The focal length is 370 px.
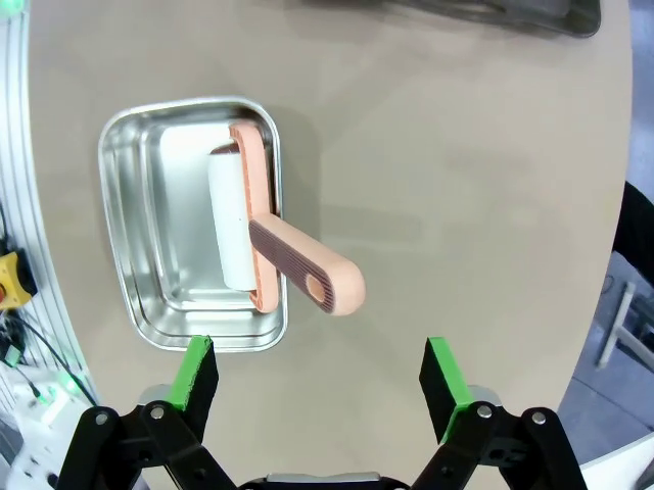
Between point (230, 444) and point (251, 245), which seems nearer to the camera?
point (251, 245)

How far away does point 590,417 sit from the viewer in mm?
1567

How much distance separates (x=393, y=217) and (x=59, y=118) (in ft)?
1.014

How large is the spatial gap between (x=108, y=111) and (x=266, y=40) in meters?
0.142

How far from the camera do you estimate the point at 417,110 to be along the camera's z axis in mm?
272

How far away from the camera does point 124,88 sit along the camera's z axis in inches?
9.84

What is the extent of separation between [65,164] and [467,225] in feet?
1.190

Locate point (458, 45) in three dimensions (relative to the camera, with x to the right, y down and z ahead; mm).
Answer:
(104, -164, 253)

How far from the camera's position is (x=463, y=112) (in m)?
0.274

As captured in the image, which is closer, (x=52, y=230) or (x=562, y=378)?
(x=52, y=230)

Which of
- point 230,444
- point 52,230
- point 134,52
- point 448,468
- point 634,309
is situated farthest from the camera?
point 634,309

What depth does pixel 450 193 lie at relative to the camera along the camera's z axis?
11.72 inches

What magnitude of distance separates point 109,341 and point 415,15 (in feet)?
1.364

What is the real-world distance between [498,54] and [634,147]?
4.735 ft

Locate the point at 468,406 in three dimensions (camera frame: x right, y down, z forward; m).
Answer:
(0.040, 0.044, 0.093)

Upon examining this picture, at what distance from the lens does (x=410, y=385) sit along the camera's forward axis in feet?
1.208

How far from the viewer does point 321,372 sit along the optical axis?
0.355m

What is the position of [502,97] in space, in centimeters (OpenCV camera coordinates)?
(14.6, -12.8, 26.9)

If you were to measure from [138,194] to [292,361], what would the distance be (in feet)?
0.687

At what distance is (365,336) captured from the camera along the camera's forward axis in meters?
0.342

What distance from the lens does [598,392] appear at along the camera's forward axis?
150.3 cm

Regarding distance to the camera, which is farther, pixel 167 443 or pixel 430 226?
pixel 430 226

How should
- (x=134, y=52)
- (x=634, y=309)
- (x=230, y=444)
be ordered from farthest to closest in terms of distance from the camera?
(x=634, y=309), (x=230, y=444), (x=134, y=52)
